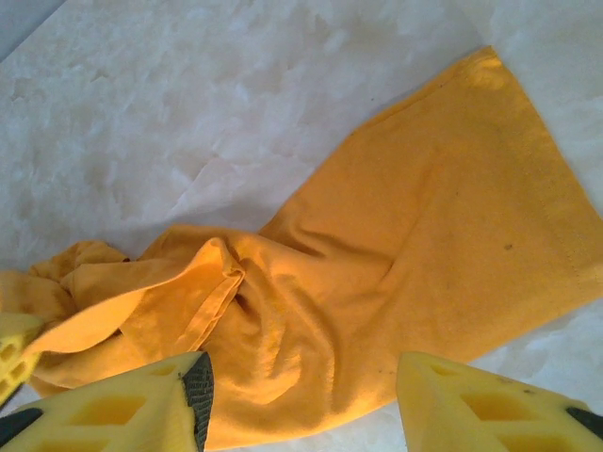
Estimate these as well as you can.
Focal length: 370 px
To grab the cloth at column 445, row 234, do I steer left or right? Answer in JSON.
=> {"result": "right"}
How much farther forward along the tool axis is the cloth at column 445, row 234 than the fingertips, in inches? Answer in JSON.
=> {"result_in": 4.6}
